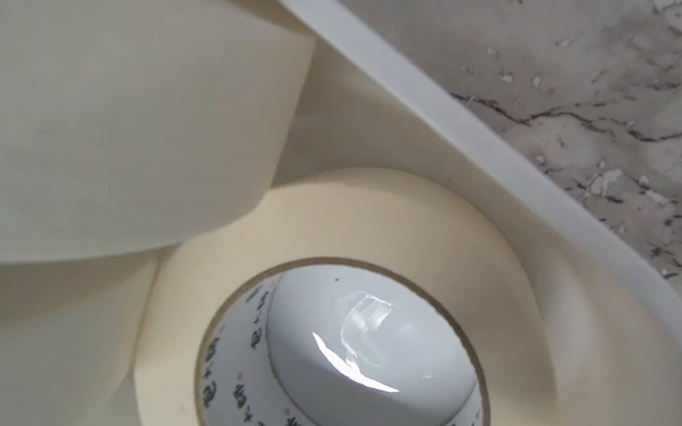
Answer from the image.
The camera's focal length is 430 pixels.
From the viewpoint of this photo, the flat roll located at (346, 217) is 111 millimeters away.
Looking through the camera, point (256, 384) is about 153 millimeters away.
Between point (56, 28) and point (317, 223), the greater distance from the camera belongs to point (317, 223).
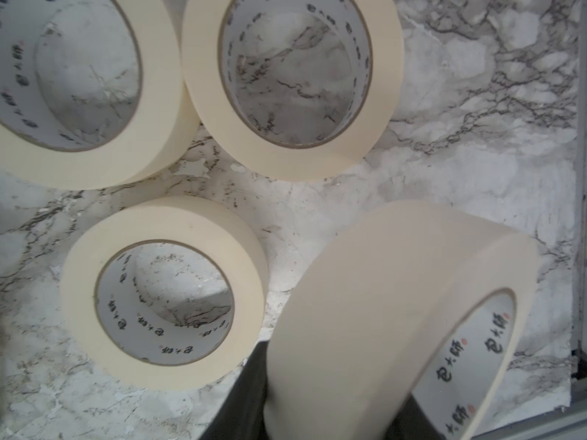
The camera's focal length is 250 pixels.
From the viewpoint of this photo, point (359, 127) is 136 millimeters away.
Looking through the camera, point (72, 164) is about 136 millimeters away.
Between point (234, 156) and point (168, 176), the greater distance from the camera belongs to point (168, 176).
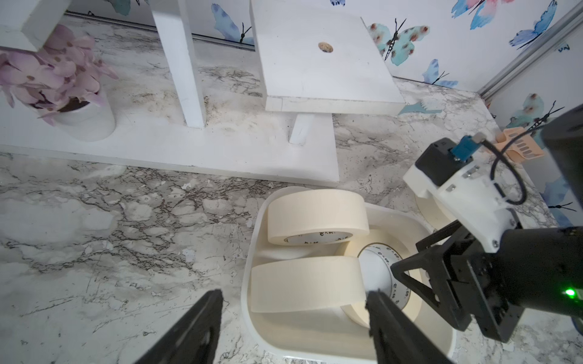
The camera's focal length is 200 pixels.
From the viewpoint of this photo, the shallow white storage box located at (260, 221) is 228 millimeters away.
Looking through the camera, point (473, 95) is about 597 millimeters away.
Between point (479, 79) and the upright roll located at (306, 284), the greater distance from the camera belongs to point (479, 79).
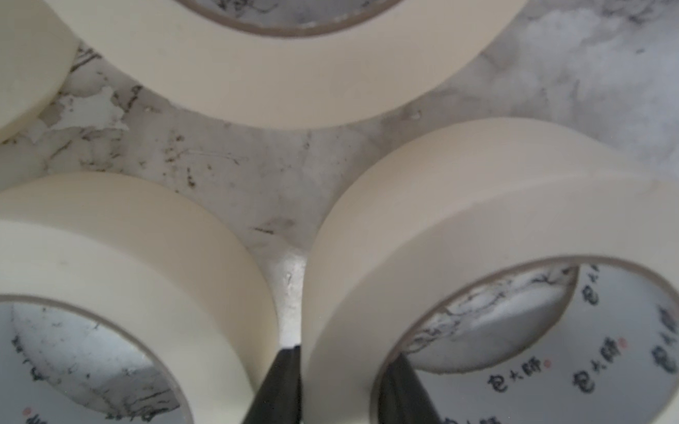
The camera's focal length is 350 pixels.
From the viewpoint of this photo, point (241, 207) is 115 millimeters away.
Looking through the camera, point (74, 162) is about 105 millimeters away.
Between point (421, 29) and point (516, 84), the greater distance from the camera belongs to point (516, 84).
